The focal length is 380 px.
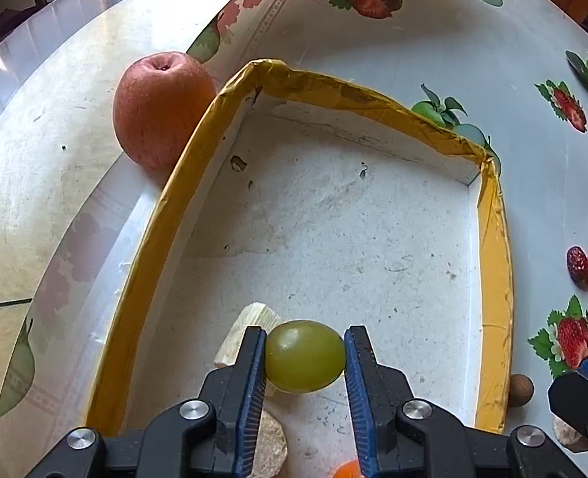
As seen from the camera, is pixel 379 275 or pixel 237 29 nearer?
pixel 379 275

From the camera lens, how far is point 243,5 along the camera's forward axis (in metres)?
0.256

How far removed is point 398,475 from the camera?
0.063 metres

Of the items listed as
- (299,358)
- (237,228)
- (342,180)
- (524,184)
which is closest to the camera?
(299,358)

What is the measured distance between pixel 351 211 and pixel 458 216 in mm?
83

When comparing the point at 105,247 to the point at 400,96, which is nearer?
the point at 105,247

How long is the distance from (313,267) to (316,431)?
3.61 inches

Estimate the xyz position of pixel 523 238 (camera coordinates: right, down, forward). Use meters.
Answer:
(0.183, -0.001, 0.263)

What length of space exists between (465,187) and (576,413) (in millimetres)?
202

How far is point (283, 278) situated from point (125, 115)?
0.131 metres

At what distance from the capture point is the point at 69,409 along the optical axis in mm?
157

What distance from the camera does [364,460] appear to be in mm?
71

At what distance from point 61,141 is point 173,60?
0.456ft

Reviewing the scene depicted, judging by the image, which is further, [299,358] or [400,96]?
[400,96]

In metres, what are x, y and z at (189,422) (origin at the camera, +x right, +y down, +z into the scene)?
(-0.023, 0.040, 0.074)

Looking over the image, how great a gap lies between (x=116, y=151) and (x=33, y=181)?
0.242 ft

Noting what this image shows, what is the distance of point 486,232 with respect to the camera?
22.9 centimetres

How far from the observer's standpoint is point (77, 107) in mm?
283

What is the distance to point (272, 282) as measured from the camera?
209 millimetres

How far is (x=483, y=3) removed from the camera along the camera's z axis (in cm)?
33.9

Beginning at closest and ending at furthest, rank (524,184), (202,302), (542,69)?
(202,302) → (524,184) → (542,69)

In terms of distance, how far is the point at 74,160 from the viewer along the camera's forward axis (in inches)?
10.19

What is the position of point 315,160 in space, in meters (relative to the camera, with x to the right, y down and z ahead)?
(0.014, -0.053, 0.250)
